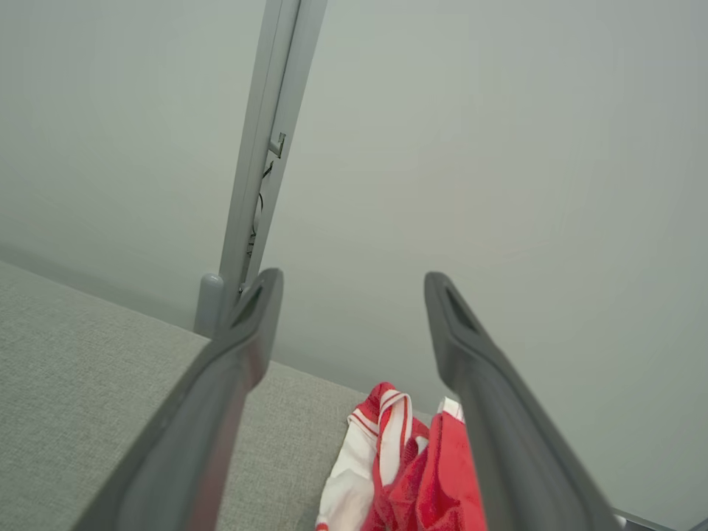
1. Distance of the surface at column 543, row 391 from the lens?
635 mm
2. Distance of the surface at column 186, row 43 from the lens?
441 mm
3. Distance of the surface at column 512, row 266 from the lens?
530 mm
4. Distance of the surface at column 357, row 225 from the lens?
532 mm
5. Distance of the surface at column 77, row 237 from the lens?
606 mm
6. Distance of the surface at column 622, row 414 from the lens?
635 mm
